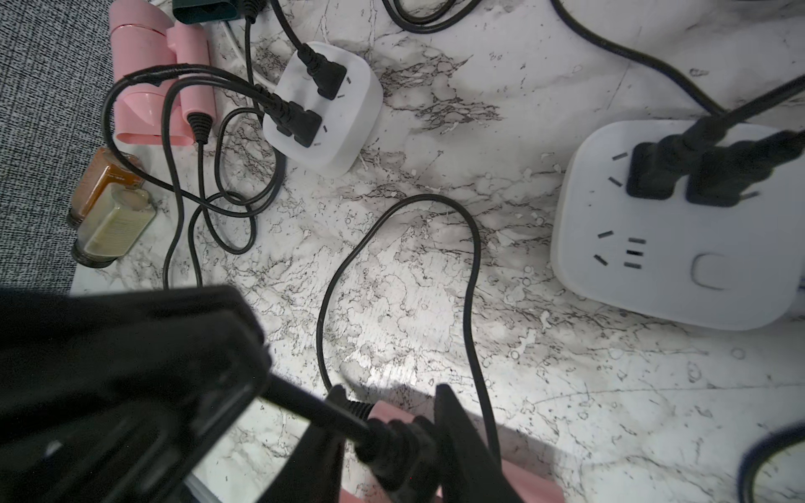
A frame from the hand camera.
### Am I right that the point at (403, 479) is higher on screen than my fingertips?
no

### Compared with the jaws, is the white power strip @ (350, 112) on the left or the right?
left

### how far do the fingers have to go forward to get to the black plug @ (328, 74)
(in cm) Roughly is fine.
20cm

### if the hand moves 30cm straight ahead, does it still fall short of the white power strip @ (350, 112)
no

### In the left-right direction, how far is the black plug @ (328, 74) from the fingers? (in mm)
54mm left

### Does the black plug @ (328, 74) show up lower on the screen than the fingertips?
no

